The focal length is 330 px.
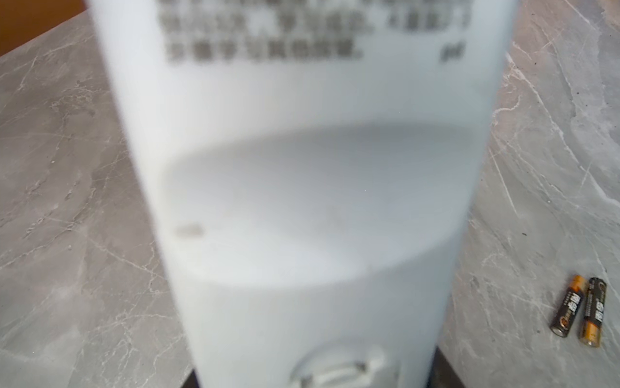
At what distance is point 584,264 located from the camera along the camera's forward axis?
0.784 ft

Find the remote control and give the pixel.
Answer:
(309,180)

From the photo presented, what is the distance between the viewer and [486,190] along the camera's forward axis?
0.276m

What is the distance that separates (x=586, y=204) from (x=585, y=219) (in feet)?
0.046

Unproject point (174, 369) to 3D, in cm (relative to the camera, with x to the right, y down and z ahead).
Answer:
(-9.3, 11.3, 24.6)

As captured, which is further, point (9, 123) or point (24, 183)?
point (9, 123)

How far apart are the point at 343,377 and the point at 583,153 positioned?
0.334 meters

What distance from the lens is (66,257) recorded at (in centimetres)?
29.8

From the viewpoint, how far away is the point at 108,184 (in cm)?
33.0

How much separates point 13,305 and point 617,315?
45.3 centimetres

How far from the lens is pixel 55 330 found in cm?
27.1

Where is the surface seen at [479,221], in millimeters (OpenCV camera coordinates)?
(141, 20, 264)

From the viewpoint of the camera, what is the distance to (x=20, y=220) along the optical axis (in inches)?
12.71

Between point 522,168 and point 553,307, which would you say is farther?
point 522,168

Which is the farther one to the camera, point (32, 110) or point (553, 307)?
point (32, 110)

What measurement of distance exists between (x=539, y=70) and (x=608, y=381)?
275 mm

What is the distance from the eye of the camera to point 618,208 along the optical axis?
9.98 inches

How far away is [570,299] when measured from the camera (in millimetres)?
221
